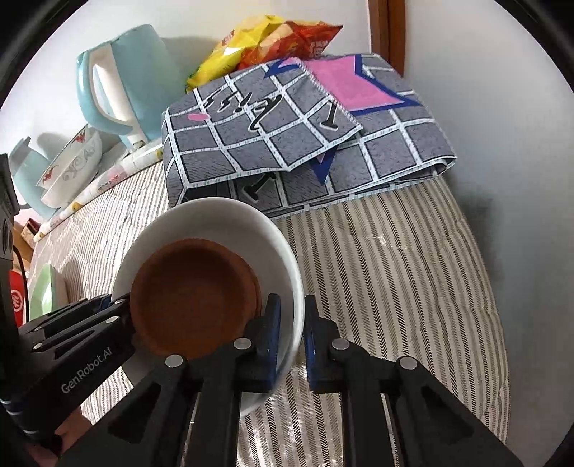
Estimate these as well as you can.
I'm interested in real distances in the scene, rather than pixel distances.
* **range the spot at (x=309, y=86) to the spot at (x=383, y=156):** 98 millimetres
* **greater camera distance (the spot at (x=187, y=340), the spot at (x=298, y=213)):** the spot at (x=298, y=213)
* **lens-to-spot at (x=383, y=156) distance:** 161 millimetres
